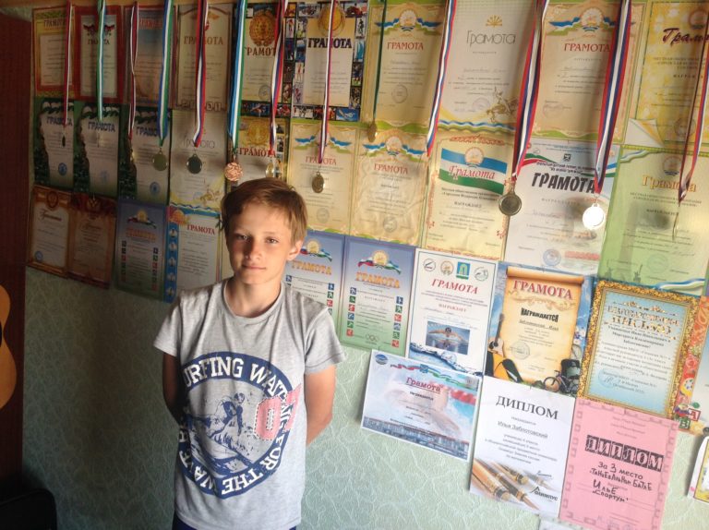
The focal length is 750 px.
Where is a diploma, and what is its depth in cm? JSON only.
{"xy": [636, 346], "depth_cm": 161.3}
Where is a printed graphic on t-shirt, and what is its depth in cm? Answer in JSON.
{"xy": [234, 422], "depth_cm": 167.0}
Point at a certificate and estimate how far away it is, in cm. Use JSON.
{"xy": [522, 446], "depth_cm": 174.6}
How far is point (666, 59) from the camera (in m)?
1.53
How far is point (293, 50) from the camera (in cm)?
191.5
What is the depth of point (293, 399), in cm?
167.2
